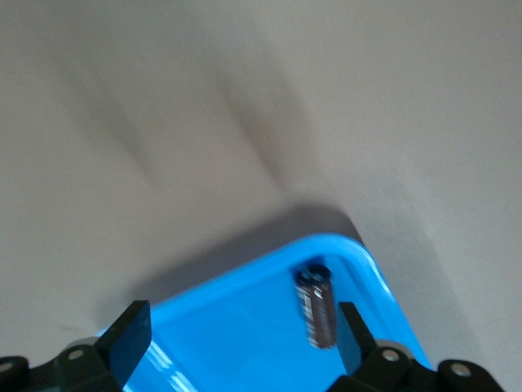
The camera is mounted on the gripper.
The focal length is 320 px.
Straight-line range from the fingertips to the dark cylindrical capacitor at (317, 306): 9.3 centimeters.
